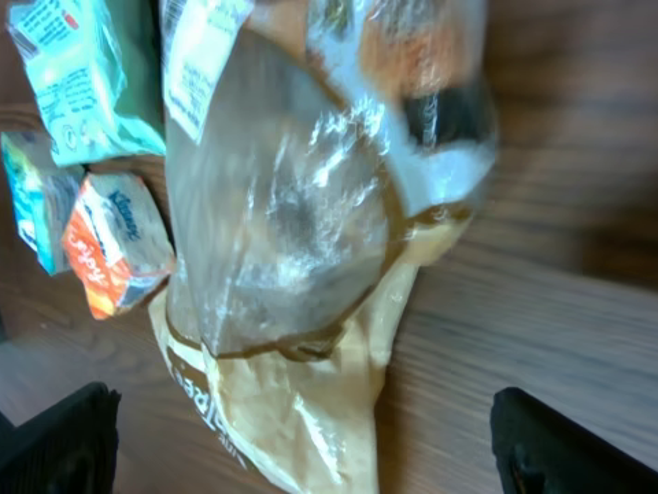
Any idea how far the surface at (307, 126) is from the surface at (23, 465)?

8.1 centimeters

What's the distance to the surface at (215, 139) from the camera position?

11.7 centimeters

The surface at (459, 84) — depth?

8.7 centimeters

